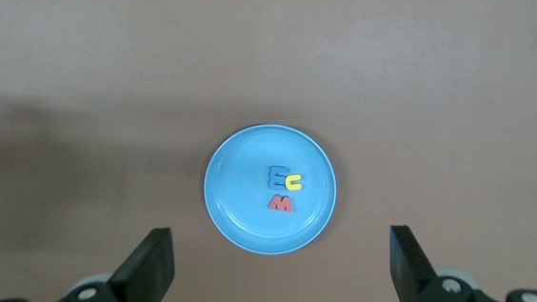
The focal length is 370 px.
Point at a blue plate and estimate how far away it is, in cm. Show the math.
Pixel: (269, 187)
Endpoints: (204, 189), (335, 189)
Apparent span = 335 - 204 = 131 px
Real span ≈ 19.7 cm
Distance = focal length * real span / apparent span = 370 * 19.7 / 131 = 55.6 cm
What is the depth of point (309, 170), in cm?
56.2
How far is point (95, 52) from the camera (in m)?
0.569
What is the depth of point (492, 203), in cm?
56.5
